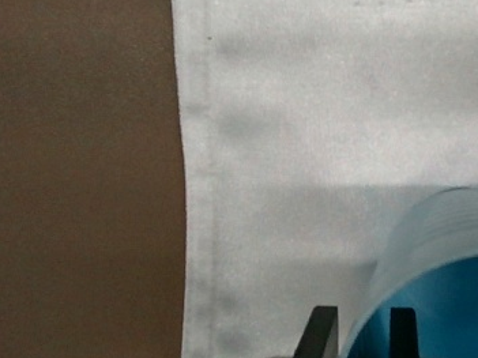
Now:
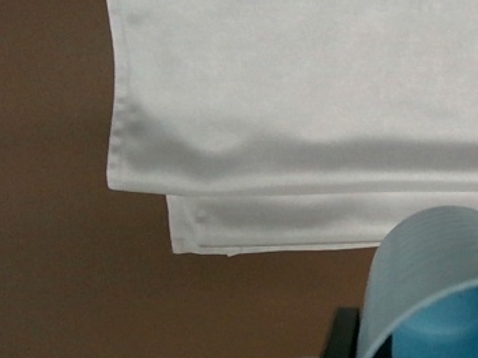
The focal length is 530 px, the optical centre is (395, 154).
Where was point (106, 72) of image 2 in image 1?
[167, 225]
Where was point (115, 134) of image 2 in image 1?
[189, 355]
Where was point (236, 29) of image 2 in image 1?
[454, 157]
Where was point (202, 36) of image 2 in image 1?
[382, 167]
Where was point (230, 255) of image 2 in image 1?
out of view
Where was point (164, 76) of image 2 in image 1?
[295, 241]
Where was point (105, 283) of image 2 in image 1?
out of view
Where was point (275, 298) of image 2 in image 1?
out of view
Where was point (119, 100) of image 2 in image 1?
[195, 283]
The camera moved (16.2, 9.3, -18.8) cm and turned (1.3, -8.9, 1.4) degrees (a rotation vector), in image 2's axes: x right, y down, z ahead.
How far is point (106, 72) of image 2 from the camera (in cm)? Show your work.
Same point in image 1: (167, 225)
Lens distortion: small
With the camera's turn undone = (167, 225) rotated by (-1.3, 8.9, -1.4) degrees = (260, 238)
Shift in y = 238 - 72 = 166 px
Pixels from centre = 238 - 154 = 84 px
Depth = (focal length * move down - pixels from centre * move ahead) / shift = (530 * 9.3 - 84 * (-18.8)) / 166 = (4929 - (-1579.2)) / 166 = 6508.2 / 166 = 39.2 cm
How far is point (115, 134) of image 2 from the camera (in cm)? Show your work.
Same point in image 1: (189, 355)
Lens distortion: small
With the camera's turn undone = (189, 355) rotated by (-1.3, 8.9, -1.4) degrees = (283, 363)
Shift in y = 363 - 134 = 229 px
Pixels from centre = 363 - 154 = 209 px
Depth = (focal length * move down - pixels from centre * move ahead) / shift = (530 * 9.3 - 209 * (-18.8)) / 229 = (4929 - (-3929.2)) / 229 = 8858.2 / 229 = 38.7 cm
